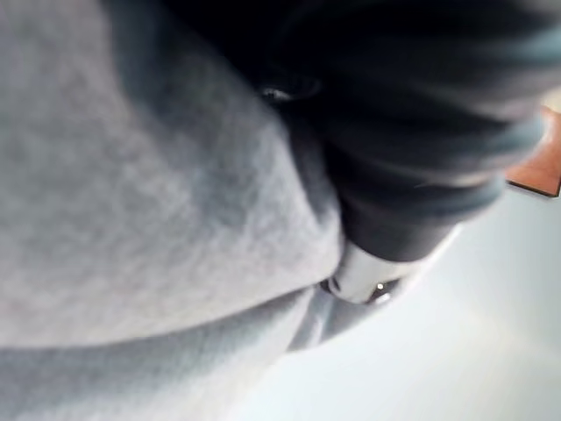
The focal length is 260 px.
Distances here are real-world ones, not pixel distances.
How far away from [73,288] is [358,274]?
65 millimetres

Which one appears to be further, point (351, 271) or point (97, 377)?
point (351, 271)

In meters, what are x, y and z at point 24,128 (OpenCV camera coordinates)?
(-0.032, -0.011, 0.032)

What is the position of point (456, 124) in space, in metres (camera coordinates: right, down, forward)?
(0.030, -0.017, 0.046)

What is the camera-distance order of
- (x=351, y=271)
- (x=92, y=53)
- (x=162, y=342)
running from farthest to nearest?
1. (x=351, y=271)
2. (x=162, y=342)
3. (x=92, y=53)

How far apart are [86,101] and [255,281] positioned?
42mm

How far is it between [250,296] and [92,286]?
29mm

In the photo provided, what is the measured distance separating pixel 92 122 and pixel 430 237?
0.070 metres

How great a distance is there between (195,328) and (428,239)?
5.8 centimetres

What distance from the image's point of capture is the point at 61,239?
0.037 metres

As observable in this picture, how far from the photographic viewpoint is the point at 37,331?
39 millimetres

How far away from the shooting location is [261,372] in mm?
83

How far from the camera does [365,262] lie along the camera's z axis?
7.3 cm

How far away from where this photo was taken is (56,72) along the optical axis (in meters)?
0.034

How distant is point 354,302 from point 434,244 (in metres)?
0.035

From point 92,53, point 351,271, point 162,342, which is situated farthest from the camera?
point 351,271

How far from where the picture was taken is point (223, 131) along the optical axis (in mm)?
47

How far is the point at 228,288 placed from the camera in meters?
0.054

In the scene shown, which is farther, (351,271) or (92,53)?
(351,271)

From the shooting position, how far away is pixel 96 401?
0.160 ft

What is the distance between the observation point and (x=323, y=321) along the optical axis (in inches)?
3.81

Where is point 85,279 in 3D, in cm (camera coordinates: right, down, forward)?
(-3.1, 0.9, 4.0)

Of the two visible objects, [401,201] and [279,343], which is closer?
[401,201]
